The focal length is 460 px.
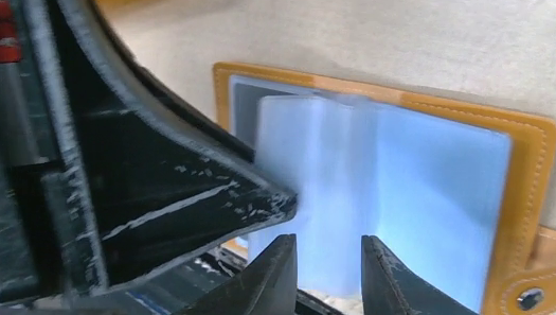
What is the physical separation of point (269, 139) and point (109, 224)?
6.7 cm

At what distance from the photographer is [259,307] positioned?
0.279ft

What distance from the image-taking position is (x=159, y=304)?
341 mm

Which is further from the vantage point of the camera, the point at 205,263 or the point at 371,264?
the point at 205,263

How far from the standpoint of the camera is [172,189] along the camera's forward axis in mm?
163

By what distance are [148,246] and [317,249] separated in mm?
68

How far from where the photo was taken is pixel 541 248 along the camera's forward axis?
159 mm

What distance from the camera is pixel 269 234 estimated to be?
196 mm

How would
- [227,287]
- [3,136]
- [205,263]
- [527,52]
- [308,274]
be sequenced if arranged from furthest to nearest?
[205,263] > [308,274] > [527,52] > [3,136] > [227,287]

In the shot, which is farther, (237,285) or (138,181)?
(138,181)

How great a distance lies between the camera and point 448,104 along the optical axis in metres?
0.167

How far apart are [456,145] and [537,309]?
63 millimetres

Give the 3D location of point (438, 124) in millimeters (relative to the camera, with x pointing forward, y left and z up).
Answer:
(168, -61, 12)

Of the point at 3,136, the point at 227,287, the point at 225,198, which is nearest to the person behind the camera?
the point at 227,287

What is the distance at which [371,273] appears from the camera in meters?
0.109

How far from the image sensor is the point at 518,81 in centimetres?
15.2

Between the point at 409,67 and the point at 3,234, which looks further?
the point at 409,67

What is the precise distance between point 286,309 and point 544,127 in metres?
0.107

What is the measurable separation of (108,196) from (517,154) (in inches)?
5.45

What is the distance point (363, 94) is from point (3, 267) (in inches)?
5.39

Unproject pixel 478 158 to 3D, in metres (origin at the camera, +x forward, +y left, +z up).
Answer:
(0.161, -0.073, 0.000)

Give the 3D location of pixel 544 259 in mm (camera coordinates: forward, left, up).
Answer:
(158, -99, -38)

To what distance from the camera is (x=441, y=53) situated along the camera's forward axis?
16.7 centimetres
